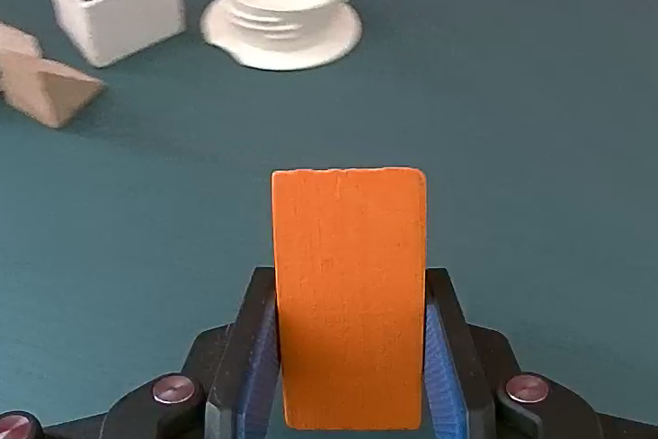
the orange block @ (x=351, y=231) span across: 29 mm
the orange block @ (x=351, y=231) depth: 104 mm
